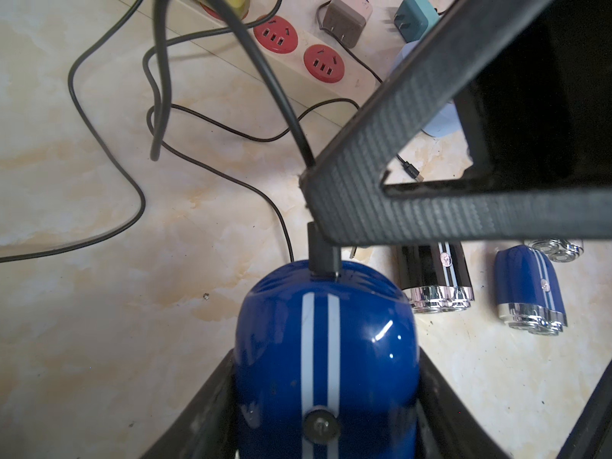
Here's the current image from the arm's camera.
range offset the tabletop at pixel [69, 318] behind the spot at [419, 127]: 4 in.
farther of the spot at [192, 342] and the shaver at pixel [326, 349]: The spot at [192, 342].
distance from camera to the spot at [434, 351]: 8 in.
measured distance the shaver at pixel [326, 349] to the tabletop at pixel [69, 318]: 6 in.
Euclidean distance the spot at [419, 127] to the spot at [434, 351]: 8 in.
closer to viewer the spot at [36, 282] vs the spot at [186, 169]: The spot at [36, 282].
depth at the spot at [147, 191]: 7 in.
